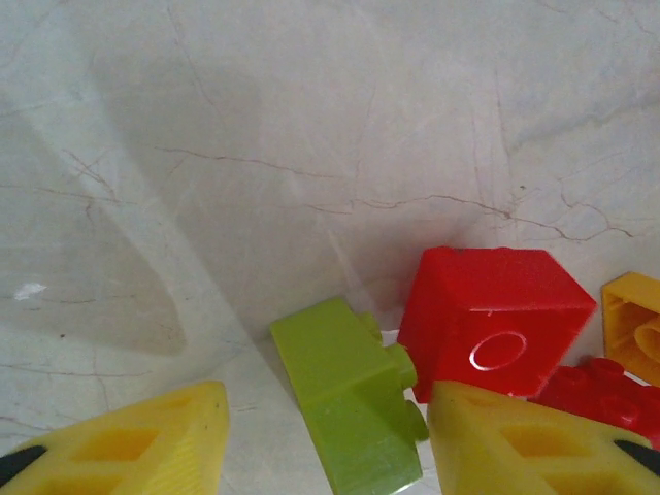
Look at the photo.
Given 7 cm, is pixel x=302, y=467 nearer the camera than that?
no
From where this photo was taken, how far away is the lime green brick seen at x=345, y=387? Answer in a sentence.
I'd estimate 7.7 cm.
How far off is the red brick seen at x=495, y=320 from whoever took this picture? Tell me briefly.
Somewhere near 8.0 cm.
What's the z-distance of pixel x=190, y=444 from the camera? Answer in a sentence.
That's 6.9 cm.
Please report the distance between the lens and pixel x=476, y=109. Tell me briefly.
Roughly 9.9 cm from the viewpoint.
Is pixel x=504, y=204 further away from the camera than pixel x=63, y=32?
yes
Is pixel x=144, y=434 farther from the camera than pixel x=524, y=218, or is it the other way around? Answer in a sentence.
Pixel x=524, y=218 is the farther one.
